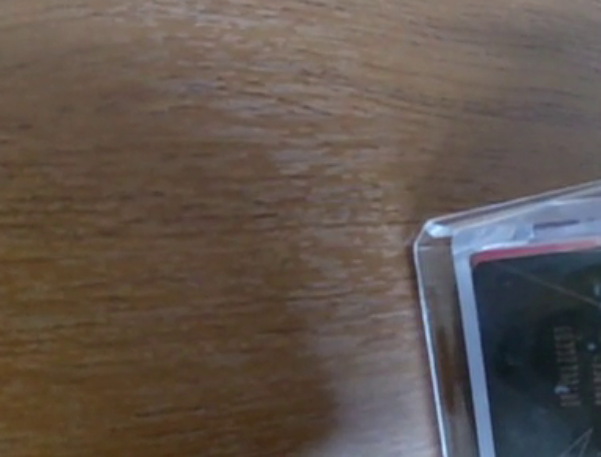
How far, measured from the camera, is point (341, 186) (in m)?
0.109

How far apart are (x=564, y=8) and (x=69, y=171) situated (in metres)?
0.107

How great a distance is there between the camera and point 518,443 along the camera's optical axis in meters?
0.102

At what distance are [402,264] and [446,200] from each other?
1.5 centimetres

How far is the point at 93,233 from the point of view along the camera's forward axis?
92 millimetres

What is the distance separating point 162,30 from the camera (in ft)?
0.315

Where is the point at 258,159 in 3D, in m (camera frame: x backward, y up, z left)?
(-0.103, 0.011, 0.007)

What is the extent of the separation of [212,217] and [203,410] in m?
0.030

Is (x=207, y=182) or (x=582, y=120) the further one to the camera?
(x=582, y=120)

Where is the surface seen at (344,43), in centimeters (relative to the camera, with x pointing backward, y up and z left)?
(-10.9, 3.1, -0.7)

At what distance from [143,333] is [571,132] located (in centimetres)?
9.5

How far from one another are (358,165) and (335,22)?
0.025 metres

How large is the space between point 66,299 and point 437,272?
0.063 m

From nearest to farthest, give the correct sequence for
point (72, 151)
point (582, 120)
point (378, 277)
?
point (72, 151) < point (378, 277) < point (582, 120)

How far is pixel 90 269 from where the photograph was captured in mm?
92

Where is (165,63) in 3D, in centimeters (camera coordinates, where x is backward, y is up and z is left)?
(-9.6, 2.4, 2.1)

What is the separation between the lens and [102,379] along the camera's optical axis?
0.092 meters

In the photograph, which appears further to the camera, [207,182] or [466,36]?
[466,36]

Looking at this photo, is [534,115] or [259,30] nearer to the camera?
[259,30]

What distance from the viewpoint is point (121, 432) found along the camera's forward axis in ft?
0.306

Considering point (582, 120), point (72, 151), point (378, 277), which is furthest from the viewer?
point (582, 120)

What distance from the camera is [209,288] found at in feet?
0.326

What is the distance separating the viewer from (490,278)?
103 mm
